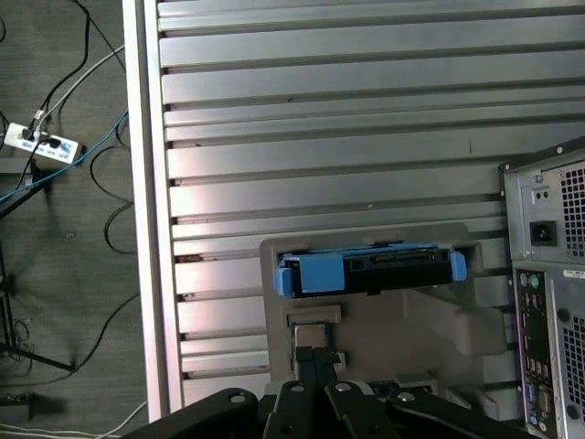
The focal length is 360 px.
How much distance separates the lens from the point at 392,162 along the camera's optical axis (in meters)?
0.39

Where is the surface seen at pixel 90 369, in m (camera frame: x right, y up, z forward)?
(-0.657, -0.479, 1.183)

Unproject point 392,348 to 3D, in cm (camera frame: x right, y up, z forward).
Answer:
(10.4, -12.8, 36.9)

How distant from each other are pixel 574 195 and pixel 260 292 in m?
0.30

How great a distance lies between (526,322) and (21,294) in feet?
4.59

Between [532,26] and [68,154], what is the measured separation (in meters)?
1.28

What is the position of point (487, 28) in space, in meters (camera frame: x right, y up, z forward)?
(0.217, 0.214, 0.394)

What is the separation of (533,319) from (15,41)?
63.99 inches

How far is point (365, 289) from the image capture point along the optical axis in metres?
0.22

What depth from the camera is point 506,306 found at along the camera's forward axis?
1.248 ft

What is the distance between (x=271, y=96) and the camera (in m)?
0.39

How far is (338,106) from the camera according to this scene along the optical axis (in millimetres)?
386

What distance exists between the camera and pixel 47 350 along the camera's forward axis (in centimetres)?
117.8

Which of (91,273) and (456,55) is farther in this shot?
(91,273)

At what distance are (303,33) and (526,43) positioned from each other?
0.809ft

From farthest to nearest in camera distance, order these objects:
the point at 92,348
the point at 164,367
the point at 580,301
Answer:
the point at 92,348 → the point at 164,367 → the point at 580,301

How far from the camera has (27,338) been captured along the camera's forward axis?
3.862ft

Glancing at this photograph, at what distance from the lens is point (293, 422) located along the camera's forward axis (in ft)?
0.30

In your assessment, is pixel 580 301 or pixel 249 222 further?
pixel 249 222

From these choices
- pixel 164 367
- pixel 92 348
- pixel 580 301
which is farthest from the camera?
pixel 92 348

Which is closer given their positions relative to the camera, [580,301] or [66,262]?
[580,301]

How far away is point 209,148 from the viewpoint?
38.1 centimetres

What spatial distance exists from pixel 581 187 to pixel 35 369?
4.855 feet
